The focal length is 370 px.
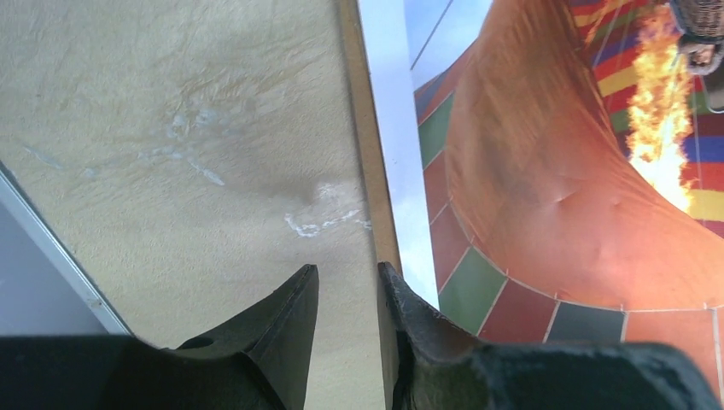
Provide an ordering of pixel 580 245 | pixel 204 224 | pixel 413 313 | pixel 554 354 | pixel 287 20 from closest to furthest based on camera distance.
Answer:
pixel 554 354 < pixel 413 313 < pixel 287 20 < pixel 204 224 < pixel 580 245

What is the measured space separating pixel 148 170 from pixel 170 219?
0.025 meters

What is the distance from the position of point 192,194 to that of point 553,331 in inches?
7.71

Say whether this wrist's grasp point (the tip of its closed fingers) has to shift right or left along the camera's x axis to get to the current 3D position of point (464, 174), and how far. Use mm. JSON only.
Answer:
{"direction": "right", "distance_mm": 53}

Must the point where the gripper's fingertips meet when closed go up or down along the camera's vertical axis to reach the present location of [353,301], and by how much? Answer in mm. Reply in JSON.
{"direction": "down", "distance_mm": 27}

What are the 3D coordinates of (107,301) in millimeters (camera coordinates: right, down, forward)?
(-134, 48, 187)

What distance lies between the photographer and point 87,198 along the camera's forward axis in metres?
0.158

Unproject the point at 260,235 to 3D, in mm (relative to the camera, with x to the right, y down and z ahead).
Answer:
(-52, 13, 178)

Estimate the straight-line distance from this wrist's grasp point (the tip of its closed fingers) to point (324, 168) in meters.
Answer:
0.047

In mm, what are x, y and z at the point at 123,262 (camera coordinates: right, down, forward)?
(-118, 26, 175)

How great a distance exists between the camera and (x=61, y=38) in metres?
0.128

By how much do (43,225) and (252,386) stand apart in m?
0.181

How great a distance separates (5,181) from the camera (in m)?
0.163

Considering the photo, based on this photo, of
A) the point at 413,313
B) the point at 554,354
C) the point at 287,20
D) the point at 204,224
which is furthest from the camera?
the point at 204,224

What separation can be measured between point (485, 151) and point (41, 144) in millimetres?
186

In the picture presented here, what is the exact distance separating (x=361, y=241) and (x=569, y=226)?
0.108 metres

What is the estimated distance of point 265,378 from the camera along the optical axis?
68 mm

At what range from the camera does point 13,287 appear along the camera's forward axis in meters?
0.184

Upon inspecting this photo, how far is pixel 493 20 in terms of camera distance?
0.457 ft

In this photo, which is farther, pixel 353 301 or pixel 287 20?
pixel 353 301

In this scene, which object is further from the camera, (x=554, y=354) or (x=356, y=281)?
(x=356, y=281)

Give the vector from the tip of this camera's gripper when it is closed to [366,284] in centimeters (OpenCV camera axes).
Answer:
(0.7, 1.7, 5.3)

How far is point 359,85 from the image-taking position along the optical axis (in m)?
0.149

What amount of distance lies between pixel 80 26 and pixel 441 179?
0.152 m

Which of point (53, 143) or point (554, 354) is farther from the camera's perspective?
point (53, 143)

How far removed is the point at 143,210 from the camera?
6.44 inches

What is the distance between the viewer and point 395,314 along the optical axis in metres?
0.091
